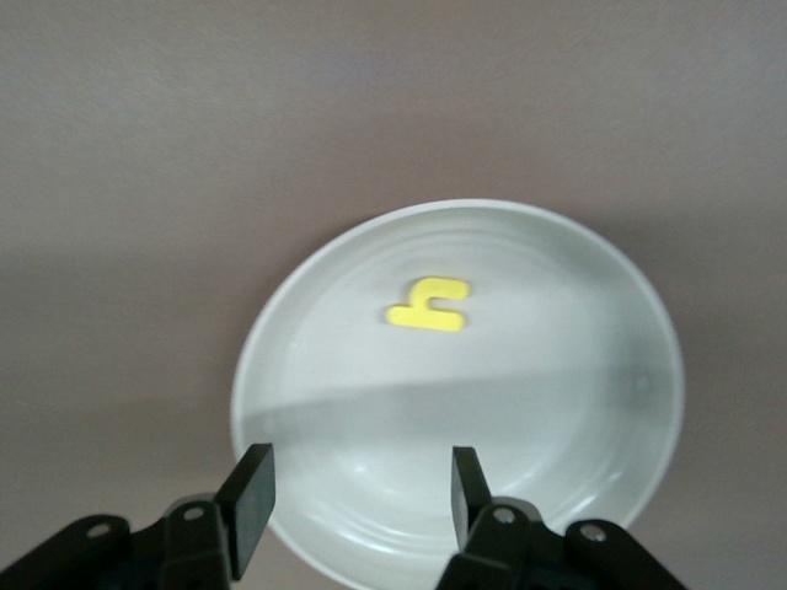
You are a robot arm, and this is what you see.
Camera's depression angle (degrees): 76
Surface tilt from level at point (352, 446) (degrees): 4
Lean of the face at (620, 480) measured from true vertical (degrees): 61
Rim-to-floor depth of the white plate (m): 0.02
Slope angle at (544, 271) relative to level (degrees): 19
